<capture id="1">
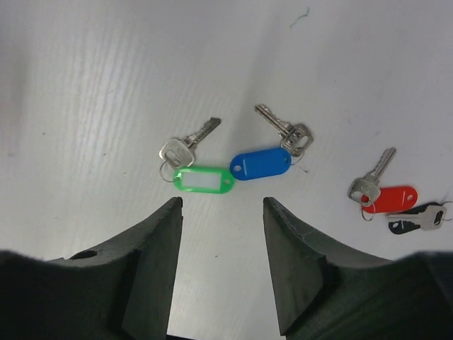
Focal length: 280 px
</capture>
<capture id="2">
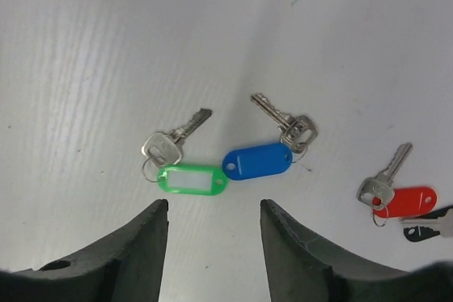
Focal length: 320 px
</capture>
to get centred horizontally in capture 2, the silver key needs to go left.
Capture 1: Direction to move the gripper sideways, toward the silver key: right.
